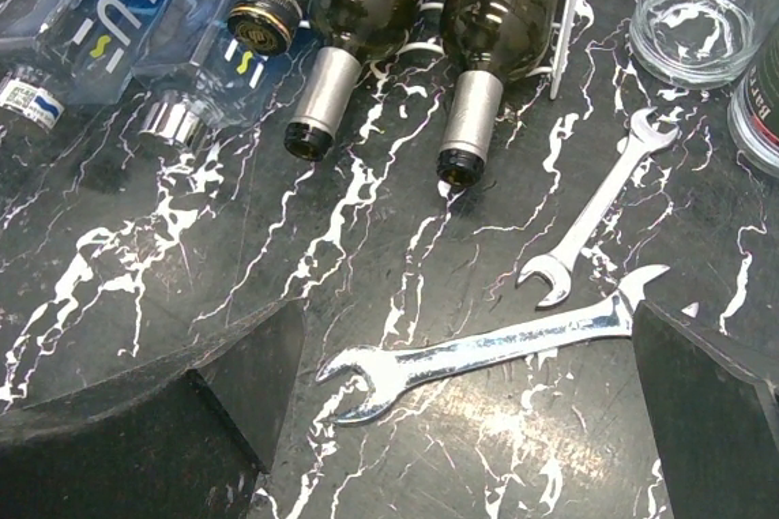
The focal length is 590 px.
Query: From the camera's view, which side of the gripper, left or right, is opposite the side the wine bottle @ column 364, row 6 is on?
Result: right
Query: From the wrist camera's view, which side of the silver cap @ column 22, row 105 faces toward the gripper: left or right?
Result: right
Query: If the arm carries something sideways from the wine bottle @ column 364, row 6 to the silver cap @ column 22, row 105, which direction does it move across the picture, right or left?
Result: left
